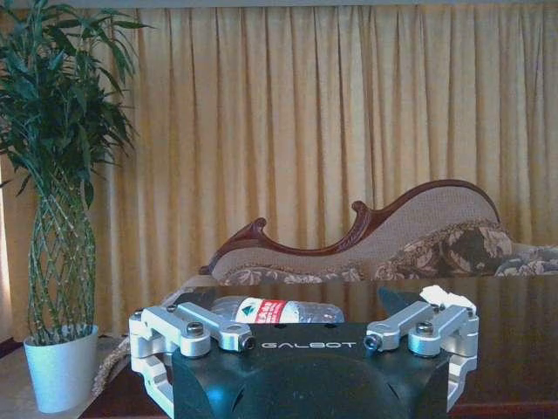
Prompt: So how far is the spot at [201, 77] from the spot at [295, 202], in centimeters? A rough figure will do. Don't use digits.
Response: One hundred nine centimetres

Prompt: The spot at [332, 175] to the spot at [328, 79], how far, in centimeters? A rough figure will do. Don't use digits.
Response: Sixty-seven centimetres

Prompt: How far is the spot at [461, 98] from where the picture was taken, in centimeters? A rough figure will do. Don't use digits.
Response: Two hundred forty-eight centimetres

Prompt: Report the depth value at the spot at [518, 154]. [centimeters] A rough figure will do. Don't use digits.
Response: Two hundred forty-seven centimetres

